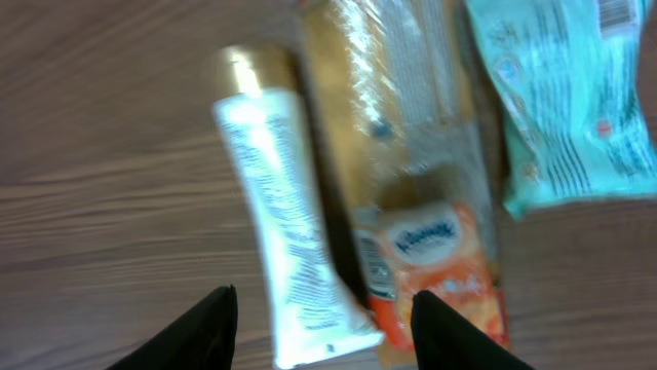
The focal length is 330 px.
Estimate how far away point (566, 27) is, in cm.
15.7
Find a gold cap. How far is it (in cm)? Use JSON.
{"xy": [254, 66], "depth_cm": 17.2}
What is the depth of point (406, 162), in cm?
18.1
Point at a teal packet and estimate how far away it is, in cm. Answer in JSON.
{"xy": [557, 45], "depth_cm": 15.9}
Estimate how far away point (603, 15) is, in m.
0.152
